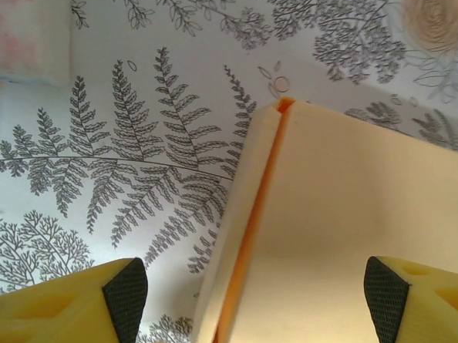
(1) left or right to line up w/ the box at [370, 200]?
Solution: right
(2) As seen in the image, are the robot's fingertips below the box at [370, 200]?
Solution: yes
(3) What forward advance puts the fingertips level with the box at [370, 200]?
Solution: 0.03 metres
